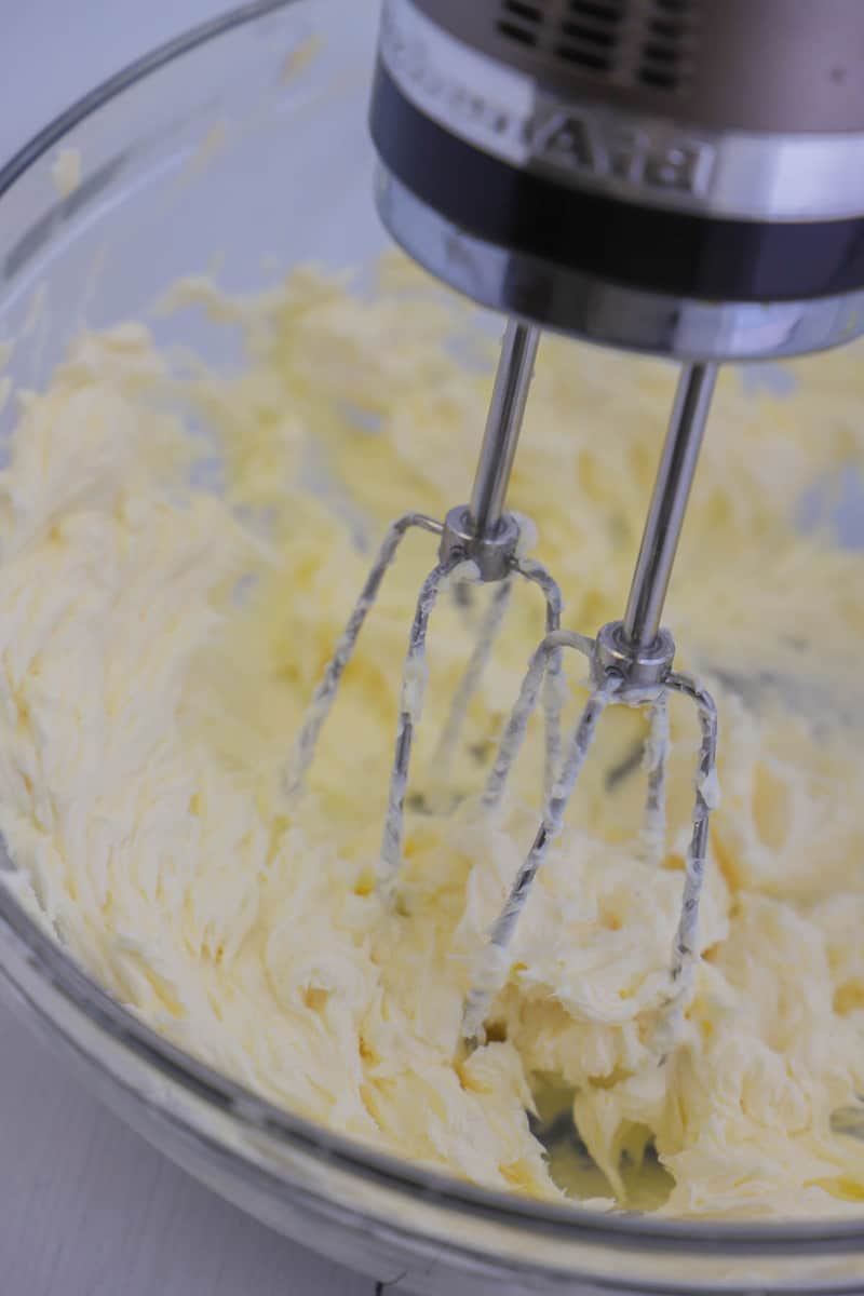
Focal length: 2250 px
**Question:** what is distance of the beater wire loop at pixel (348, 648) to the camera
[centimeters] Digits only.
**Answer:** 51.0

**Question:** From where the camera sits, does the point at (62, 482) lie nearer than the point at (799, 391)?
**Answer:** yes

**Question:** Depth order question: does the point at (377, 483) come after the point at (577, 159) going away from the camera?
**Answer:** yes

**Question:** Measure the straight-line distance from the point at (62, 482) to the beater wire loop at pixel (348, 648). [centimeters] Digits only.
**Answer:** 7.6

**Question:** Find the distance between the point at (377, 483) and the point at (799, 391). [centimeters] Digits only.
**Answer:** 11.7

